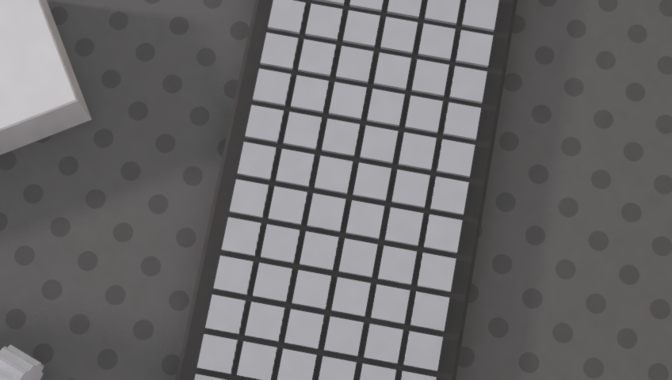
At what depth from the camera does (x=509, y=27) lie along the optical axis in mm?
602

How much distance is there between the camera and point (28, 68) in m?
0.575

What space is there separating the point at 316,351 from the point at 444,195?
9.6 centimetres

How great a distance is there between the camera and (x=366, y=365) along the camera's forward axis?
1.851 ft

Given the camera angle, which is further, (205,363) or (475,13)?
(475,13)

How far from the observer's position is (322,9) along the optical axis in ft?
1.971

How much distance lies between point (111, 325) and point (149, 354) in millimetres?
23

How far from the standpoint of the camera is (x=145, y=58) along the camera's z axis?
0.613 meters

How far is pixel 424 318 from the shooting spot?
56.9 cm

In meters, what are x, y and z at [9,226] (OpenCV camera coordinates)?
(-0.161, 0.018, 0.595)

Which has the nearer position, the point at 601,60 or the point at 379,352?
the point at 379,352

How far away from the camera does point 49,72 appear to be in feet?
1.886

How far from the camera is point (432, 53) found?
1.956ft

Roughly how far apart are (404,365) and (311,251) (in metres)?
0.070

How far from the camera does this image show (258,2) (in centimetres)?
60.5

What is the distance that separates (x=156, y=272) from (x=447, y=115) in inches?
6.37

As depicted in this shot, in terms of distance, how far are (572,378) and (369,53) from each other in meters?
0.186

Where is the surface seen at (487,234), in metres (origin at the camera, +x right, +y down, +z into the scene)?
(0.075, 0.022, 0.594)

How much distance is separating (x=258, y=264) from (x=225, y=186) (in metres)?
0.042

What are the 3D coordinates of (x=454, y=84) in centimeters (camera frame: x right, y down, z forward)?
(5.8, -5.2, 59.3)
